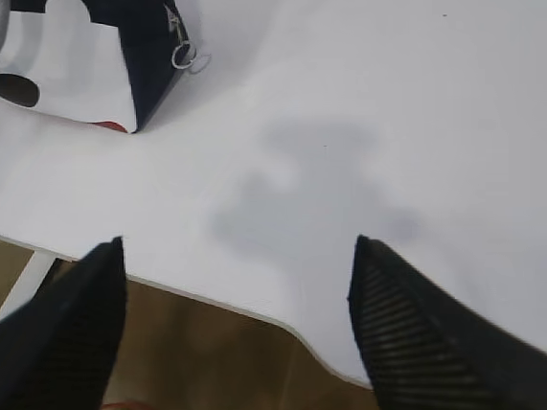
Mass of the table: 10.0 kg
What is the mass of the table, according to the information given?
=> 10.0 kg
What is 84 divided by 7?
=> 12
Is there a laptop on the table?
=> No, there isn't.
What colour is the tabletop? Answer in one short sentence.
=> The tabletop is white.
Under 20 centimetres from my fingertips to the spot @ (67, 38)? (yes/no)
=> no
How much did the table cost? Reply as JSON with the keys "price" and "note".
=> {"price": null, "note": "The photo can't show what the table cost."}
